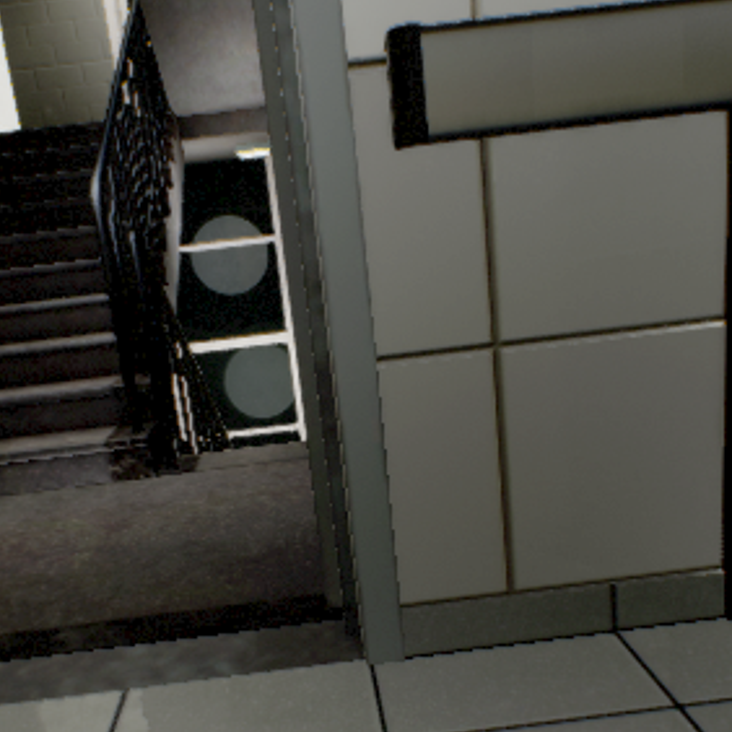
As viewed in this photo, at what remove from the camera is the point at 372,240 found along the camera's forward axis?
5.02ft

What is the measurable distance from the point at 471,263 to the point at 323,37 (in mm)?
453

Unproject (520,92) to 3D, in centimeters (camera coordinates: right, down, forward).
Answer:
(25, -44, 147)

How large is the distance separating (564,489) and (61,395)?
2.48 m

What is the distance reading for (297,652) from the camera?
169 centimetres

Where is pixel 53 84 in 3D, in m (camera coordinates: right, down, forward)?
(-2.67, -2.34, 7.27)

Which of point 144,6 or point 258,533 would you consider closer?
point 258,533

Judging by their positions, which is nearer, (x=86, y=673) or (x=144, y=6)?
(x=86, y=673)

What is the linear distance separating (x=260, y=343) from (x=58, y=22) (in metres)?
3.15

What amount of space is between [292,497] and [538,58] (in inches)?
68.1

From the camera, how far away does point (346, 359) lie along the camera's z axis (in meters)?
1.53

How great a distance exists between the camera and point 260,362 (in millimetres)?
7935

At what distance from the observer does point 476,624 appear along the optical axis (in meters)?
1.63

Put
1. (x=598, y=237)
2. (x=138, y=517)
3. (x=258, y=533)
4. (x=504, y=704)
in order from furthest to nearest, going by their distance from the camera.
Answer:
(x=138, y=517) > (x=258, y=533) > (x=598, y=237) > (x=504, y=704)

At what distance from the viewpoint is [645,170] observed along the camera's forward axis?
1.56m

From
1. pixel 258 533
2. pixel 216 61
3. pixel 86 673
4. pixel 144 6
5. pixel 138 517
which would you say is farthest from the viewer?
pixel 216 61

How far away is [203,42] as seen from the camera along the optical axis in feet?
16.7

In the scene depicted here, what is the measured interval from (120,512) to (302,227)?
161 cm

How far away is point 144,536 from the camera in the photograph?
2.55m

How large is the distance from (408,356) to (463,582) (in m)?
0.47

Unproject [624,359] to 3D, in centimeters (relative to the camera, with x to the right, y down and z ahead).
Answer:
(48, 0, 160)

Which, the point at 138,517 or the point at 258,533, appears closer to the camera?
the point at 258,533

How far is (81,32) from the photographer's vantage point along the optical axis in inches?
285
